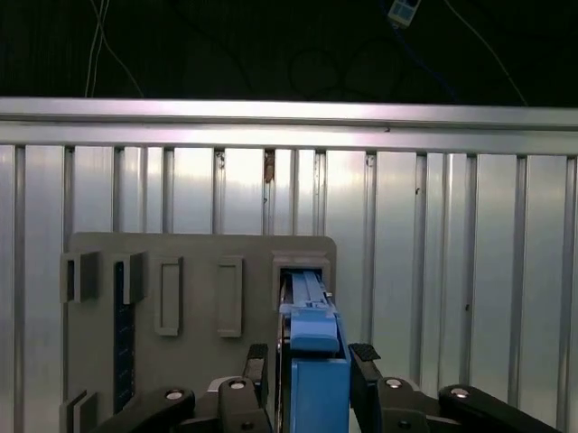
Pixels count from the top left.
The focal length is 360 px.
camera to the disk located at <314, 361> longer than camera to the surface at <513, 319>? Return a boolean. False
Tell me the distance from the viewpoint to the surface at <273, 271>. Approximately 25 cm
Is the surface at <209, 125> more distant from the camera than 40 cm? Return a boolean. False
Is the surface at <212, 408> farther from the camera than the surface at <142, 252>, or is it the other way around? The surface at <142, 252>
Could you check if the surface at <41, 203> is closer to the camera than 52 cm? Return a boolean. True
